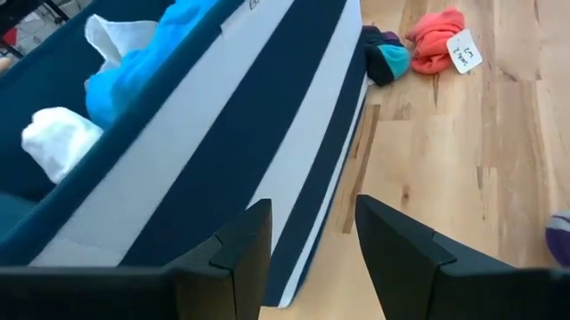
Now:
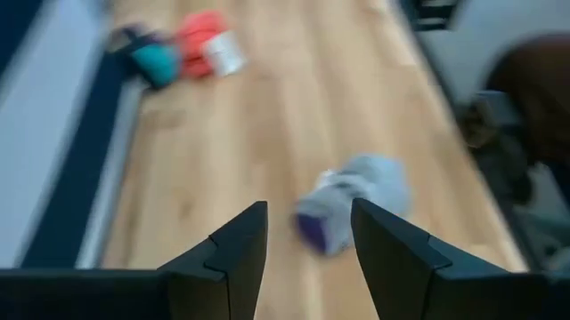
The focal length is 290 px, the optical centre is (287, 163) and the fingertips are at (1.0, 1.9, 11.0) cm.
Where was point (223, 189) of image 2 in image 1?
[451, 184]
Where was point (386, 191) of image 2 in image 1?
out of view
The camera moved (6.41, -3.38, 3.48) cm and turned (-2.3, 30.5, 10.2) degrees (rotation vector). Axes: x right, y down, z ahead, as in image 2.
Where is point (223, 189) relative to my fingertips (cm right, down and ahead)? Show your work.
Same point in image 1: (451, 184)
Lens distortion: small
Without the rotation = (451, 184) rotated by (2.3, -30.5, -10.2) degrees = (282, 157)
Parallax in x = 282 - 223 = 59 px
Pixels from centre = 282 - 287 = -5 px
Depth = (focal length × move right - pixels from centre × move ahead) / parallax = (290 × 6.41 - (-5) × 3.48) / 59 = (1858.9 - (-17.4)) / 59 = 1876.3 / 59 = 31.8 cm
Right of the camera = (x - centre x) × depth / focal length = (223 - 287) × 31.8 / 290 = -7.0 cm
Down from the camera = (y - centre y) × depth / focal length = (189 - 163) × 31.8 / 290 = 2.9 cm
From the fingertips = (right, down, depth) - fingertips = (-7.0, 2.9, 31.8) - (1.0, 1.9, 11.0) = (-8.0, 1.0, 20.8) cm
Between the fingers? no
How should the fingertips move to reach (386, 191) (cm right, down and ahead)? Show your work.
Same point in image 1: out of view, so can't triangulate
Estimated depth ≈ 26.1 cm
Right of the camera = (x - centre x) × depth / focal length = (386 - 287) × 26.1 / 290 = 8.9 cm
Down from the camera = (y - centre y) × depth / focal length = (191 - 163) × 26.1 / 290 = 2.5 cm
From the fingertips = (right, down, depth) - fingertips = (8.9, 2.5, 26.1) - (1.0, 1.9, 11.0) = (7.9, 0.6, 15.1) cm
Between the fingers? no
